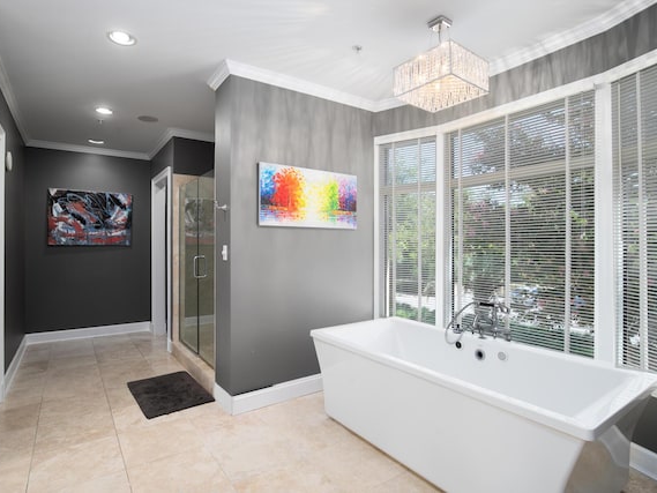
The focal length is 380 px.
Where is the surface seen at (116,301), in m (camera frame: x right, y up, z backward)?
(-3.02, -0.79, -5.31)

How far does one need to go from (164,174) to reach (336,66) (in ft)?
9.38

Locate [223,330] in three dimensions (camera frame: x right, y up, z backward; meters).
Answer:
(-0.84, -0.67, -3.02)

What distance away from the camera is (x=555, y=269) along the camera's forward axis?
103 inches

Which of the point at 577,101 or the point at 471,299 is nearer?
the point at 577,101

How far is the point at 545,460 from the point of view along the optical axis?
1.56 m

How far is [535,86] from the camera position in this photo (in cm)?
270

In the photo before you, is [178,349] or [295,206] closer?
[295,206]

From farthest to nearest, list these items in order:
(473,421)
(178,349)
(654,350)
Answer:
(178,349)
(654,350)
(473,421)

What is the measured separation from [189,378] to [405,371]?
8.02 ft

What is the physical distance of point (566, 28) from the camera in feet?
7.98

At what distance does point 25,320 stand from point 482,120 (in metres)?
5.63

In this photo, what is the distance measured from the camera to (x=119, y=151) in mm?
5291

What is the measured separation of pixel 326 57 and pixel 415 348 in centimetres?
232

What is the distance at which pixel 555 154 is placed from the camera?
2609mm

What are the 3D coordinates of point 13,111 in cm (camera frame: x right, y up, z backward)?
(-308, 132, -361)

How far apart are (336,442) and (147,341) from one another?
3.51m

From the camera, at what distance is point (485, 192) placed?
9.84 ft

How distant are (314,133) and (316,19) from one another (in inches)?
43.7

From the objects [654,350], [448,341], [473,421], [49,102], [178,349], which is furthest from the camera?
[178,349]

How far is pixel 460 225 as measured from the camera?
10.4 ft

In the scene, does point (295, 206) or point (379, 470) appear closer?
point (379, 470)

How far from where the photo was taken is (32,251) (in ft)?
15.6
